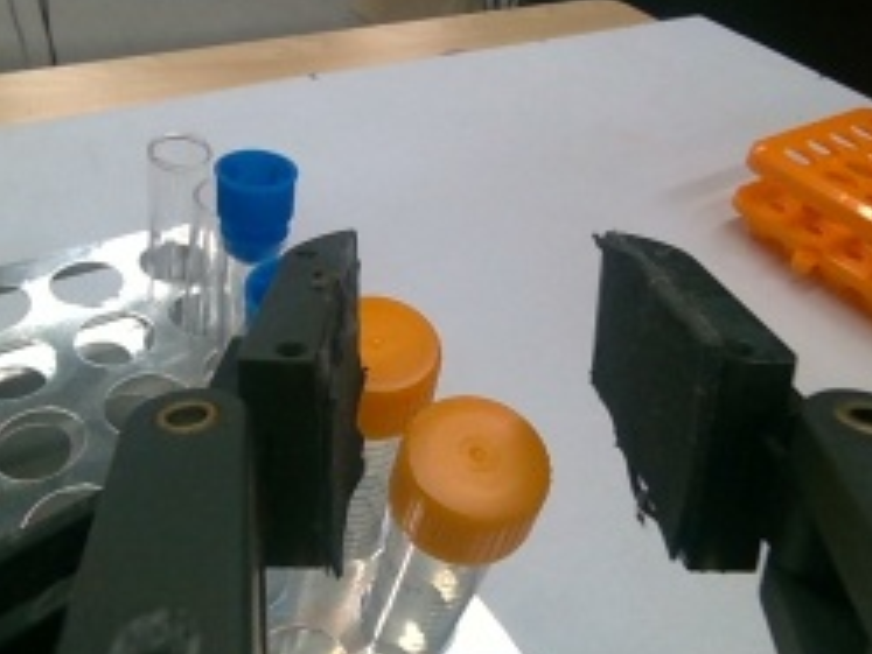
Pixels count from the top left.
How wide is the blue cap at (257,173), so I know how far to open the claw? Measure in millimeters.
14 millimeters.
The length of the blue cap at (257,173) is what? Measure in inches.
0.9 inches.
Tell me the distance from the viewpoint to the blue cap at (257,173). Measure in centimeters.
15.1 centimeters.
